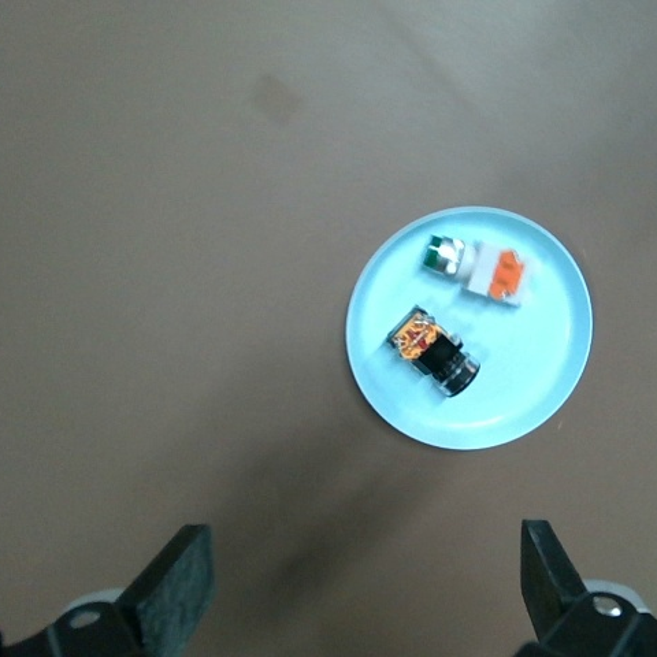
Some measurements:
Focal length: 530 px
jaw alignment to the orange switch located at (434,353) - Right by 3.2 centimetres, up by 2.9 centimetres
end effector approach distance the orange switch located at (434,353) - 22.1 centimetres
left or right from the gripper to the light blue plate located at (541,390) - Right
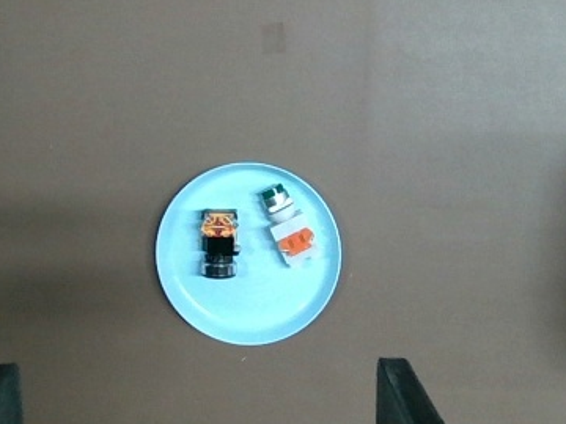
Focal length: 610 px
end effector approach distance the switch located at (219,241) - 42.4 centimetres
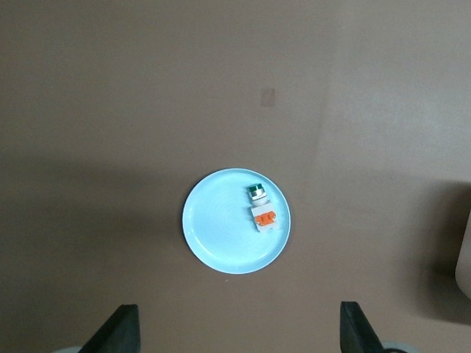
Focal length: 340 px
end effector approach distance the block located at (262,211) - 40.4 centimetres
